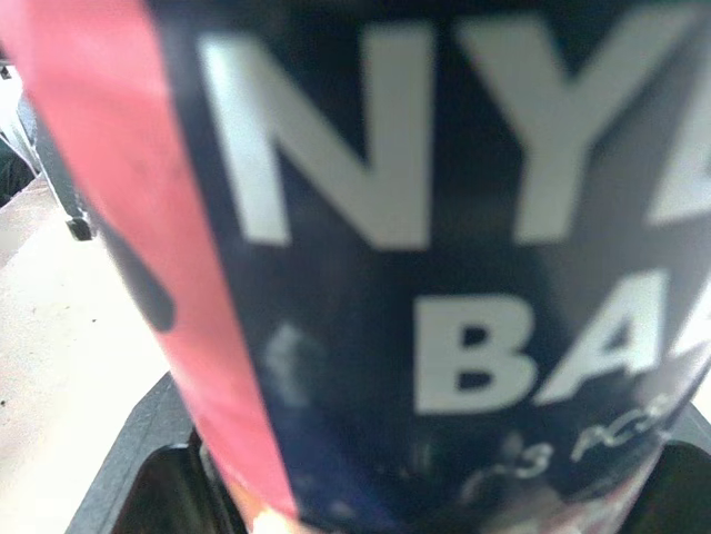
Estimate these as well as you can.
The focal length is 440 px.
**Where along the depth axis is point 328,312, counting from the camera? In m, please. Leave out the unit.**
0.042

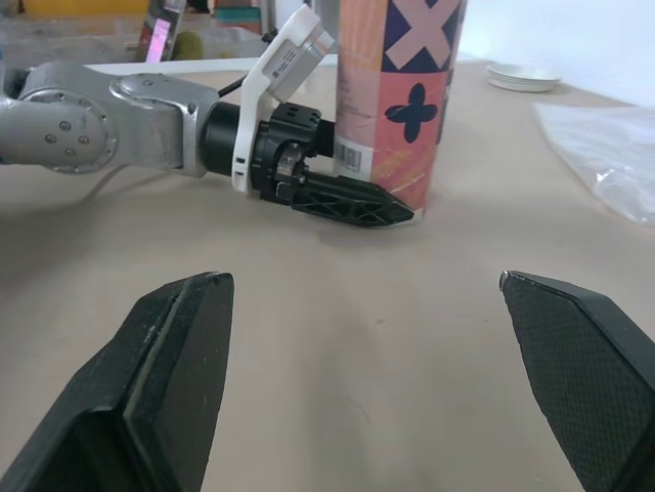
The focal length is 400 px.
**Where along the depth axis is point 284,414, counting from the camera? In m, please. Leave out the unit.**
0.150

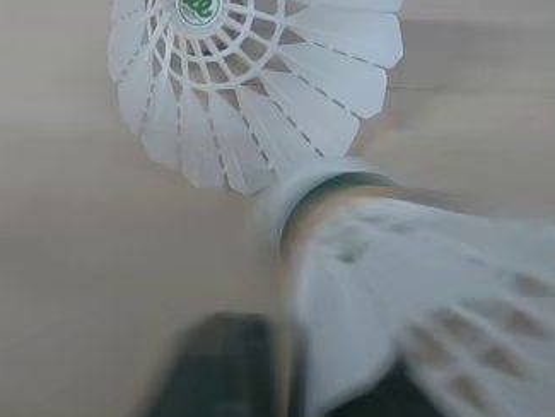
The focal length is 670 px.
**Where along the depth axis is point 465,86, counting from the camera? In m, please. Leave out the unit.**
0.185

